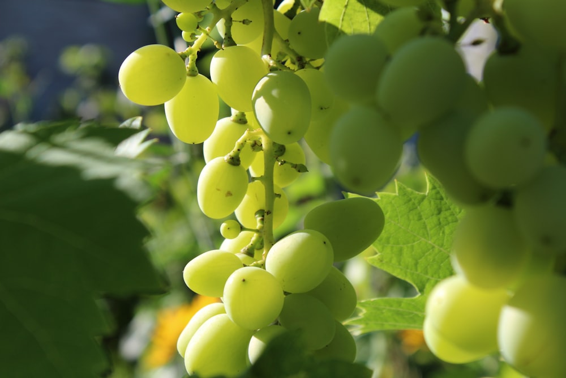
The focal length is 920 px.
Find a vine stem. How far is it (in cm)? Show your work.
Pixel: (269, 192)
Edges: (265, 256), (267, 136)
Size in the image = sqrt((267 - 265)^2 + (256 - 136)^2) = 120 px
True size: about 3.2 cm
Distance from the camera = focal length * true size / size in the image = 920 * 3.2 / 120 = 24.5 cm
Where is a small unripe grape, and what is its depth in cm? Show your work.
Pixel: (282, 106)
Edges: (275, 71), (290, 143)
Size in the image = sqrt((290 - 275)^2 + (143 - 71)^2) = 74 px
True size: about 1.7 cm
Distance from the camera = focal length * true size / size in the image = 920 * 1.7 / 74 = 21.1 cm
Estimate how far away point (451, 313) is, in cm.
17.7
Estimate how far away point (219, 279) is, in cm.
24.0
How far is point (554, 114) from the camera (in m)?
0.19
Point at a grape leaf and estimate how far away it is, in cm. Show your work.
Pixel: (410, 254)
Edges: (387, 328), (433, 178)
Size in the image = sqrt((433 - 387)^2 + (328 - 178)^2) = 157 px
True size: about 4.7 cm
Distance from the camera = focal length * true size / size in the image = 920 * 4.7 / 157 = 27.5 cm
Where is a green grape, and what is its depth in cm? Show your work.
Pixel: (421, 81)
Edges: (389, 118), (453, 45)
Size in the image = sqrt((453 - 389)^2 + (118 - 45)^2) = 97 px
True size: about 1.8 cm
Distance from the camera = focal length * true size / size in the image = 920 * 1.8 / 97 = 17.1 cm
